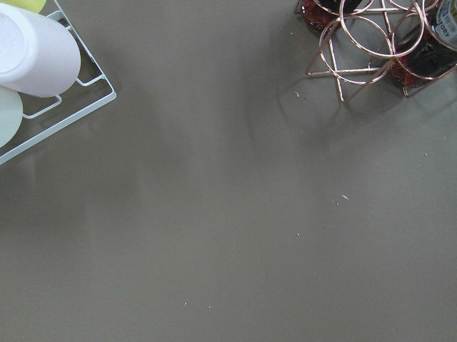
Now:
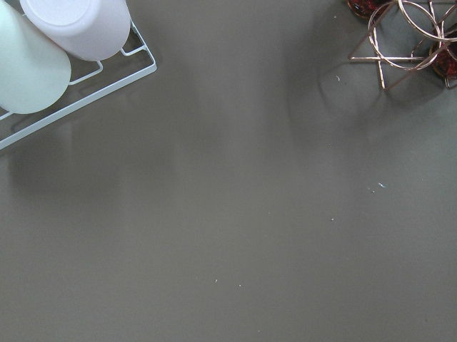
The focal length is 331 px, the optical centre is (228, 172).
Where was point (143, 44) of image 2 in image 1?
[101, 73]
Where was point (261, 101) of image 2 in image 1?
[222, 121]
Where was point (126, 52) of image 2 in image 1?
[84, 82]
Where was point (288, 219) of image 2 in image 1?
[255, 237]
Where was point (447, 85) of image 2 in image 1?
[405, 93]
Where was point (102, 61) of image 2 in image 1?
[60, 94]
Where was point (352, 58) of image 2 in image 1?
[309, 73]
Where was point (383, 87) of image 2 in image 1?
[342, 99]
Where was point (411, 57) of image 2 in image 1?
[368, 68]
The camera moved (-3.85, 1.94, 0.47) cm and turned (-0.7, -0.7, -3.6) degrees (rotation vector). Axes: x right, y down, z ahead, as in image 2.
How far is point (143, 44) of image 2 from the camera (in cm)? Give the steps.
Match in image 1: (101, 73)
Lens distortion: small
Without the rotation = (101, 73) rotated by (0.7, 0.7, 3.6) degrees = (112, 61)
Parallax in x = 112 - 143 = -31 px
Pixels from centre = 112 - 228 = -116 px
Depth = (focal length · move right - pixels from centre · move ahead) / parallax = (331 · (-3.85) - (-116) · 0.47) / (-31) = (-1274.35 - (-54.52)) / (-31) = -1219.83 / (-31) = 39.3 cm
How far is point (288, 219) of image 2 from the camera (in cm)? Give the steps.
Match in image 1: (255, 237)
Lens distortion: small
Without the rotation = (255, 237) rotated by (0.7, 0.7, 3.6) degrees = (255, 235)
Parallax in x = 255 - 288 = -33 px
Pixels from centre = 255 - 228 = 27 px
Depth = (focal length · move right - pixels from centre · move ahead) / parallax = (331 · (-3.85) - 27 · 0.47) / (-33) = (-1274.35 - 12.69) / (-33) = -1287.04 / (-33) = 39.0 cm
